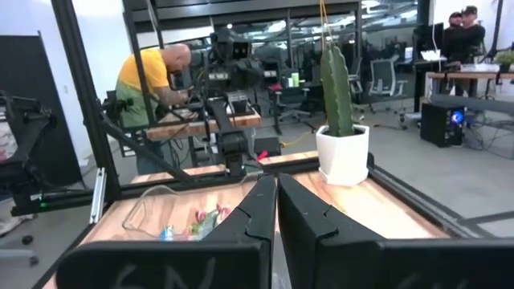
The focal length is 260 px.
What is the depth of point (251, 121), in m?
1.793
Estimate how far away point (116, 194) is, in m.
0.756
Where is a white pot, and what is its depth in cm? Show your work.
Pixel: (341, 151)
Edges: (318, 155), (367, 155)
Span in the image = 367 - 318 = 49 px
Real span ~ 12.5 cm
Distance from the camera = focal length * real span / span in the image = 260 * 12.5 / 49 = 66.3 cm
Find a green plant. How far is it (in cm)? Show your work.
Pixel: (334, 71)
Edges: (330, 44), (342, 137)
Span in the image = sqrt((342 - 330)**2 + (137 - 44)**2) = 94 px
Real span ~ 23.4 cm
Distance from the camera = focal length * real span / span in the image = 260 * 23.4 / 94 = 64.7 cm
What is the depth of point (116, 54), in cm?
354.4
